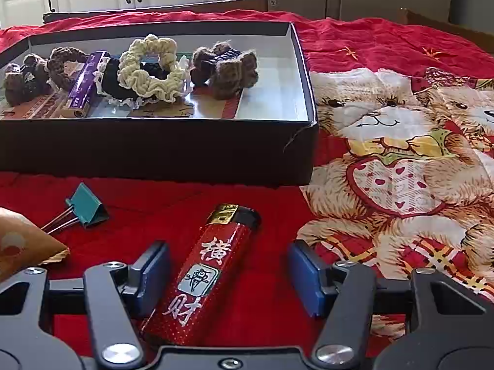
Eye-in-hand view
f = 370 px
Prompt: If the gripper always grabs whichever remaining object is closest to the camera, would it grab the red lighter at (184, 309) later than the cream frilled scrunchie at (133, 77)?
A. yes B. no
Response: B

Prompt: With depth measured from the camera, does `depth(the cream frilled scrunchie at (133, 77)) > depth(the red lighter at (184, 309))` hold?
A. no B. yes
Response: B

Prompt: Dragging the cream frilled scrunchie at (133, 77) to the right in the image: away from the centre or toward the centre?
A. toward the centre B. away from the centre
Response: A

